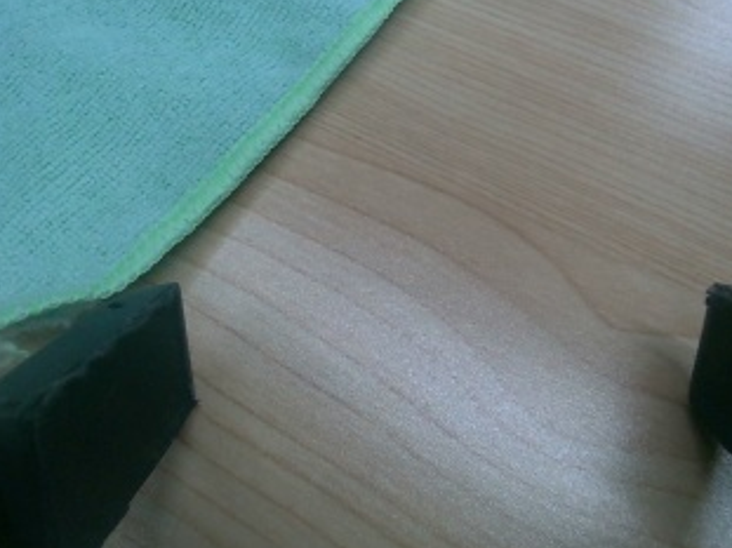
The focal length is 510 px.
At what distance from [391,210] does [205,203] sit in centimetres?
4.2

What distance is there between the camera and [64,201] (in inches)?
4.71

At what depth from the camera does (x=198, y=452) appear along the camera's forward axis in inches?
3.69

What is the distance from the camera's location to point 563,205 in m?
0.11

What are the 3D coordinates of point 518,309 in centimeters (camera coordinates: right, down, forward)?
(3.1, 0.7, 10.2)

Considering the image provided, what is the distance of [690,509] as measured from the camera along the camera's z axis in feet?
0.28

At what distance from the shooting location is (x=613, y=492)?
0.285ft

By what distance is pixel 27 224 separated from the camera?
11.7 centimetres

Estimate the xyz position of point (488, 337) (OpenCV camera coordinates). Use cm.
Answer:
(2.4, 1.3, 10.0)

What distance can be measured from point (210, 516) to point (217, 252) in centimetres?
5.2

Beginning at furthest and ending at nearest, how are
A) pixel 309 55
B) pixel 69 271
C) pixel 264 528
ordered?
1. pixel 309 55
2. pixel 69 271
3. pixel 264 528

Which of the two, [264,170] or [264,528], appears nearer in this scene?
[264,528]

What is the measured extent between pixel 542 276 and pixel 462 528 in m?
0.05

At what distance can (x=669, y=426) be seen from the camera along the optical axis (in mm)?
91

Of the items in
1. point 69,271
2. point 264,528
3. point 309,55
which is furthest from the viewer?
point 309,55

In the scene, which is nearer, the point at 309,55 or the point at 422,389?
the point at 422,389

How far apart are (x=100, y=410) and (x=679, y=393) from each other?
0.10 metres

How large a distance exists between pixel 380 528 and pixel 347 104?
0.10 metres

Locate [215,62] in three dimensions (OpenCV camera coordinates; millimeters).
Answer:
(-39, -56, 136)

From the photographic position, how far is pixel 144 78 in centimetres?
13.5

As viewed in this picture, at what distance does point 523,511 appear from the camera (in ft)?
0.28

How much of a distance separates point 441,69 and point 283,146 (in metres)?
0.05

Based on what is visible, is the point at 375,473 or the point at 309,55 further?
the point at 309,55
